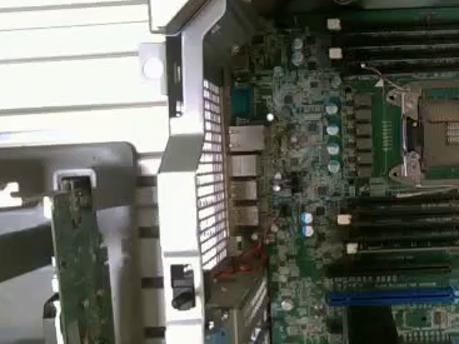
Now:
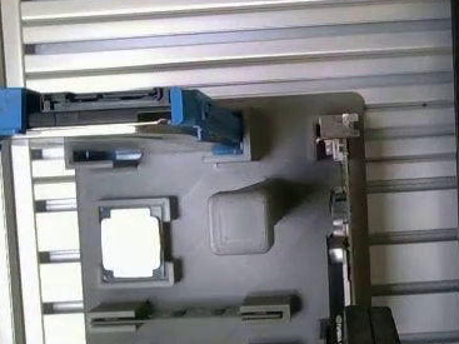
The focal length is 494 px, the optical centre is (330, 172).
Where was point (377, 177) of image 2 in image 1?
[148, 222]
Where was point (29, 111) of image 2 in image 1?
out of view
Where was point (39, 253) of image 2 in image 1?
out of view
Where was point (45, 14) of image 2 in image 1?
out of view
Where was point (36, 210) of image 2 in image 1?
out of view
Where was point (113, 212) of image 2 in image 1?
out of view
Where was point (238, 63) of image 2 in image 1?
[15, 111]
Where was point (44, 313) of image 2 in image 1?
out of view
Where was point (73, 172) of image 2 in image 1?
out of view
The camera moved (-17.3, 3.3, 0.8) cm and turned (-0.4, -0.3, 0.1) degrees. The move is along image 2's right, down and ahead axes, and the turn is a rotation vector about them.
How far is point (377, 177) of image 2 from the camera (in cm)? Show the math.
In image 1: (148, 222)
Lens distortion: small
Without the rotation = (148, 222) rotated by (0.4, 0.3, -0.1) degrees = (151, 219)
Parallax in x = 151 − 377 = -226 px
Pixels from centre = 151 − 330 = -179 px
Depth = (focal length × move right − pixels from centre × move ahead) / parallax = (494 × (-17.3) − (-179) × 0.8) / (-226) = (-8546.2 − (-143.2)) / (-226) = -8403 / (-226) = 37.2 cm
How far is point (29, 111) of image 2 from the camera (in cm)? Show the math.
In image 1: out of view, so can't triangulate
Estimated depth ≈ 21.6 cm
